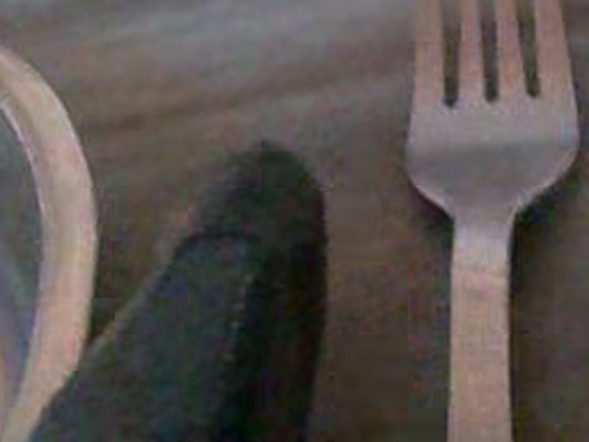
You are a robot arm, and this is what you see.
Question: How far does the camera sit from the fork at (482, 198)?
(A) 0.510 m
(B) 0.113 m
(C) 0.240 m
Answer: B

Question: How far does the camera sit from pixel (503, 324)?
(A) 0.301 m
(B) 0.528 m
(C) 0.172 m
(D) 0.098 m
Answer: D

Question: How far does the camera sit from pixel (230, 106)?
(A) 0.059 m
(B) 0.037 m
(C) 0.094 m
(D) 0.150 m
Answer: D

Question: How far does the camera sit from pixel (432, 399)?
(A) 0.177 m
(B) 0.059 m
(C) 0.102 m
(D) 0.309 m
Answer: C

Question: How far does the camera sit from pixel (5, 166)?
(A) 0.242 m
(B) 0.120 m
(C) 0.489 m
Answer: B

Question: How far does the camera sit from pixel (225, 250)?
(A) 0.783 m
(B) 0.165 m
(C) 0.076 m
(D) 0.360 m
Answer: C

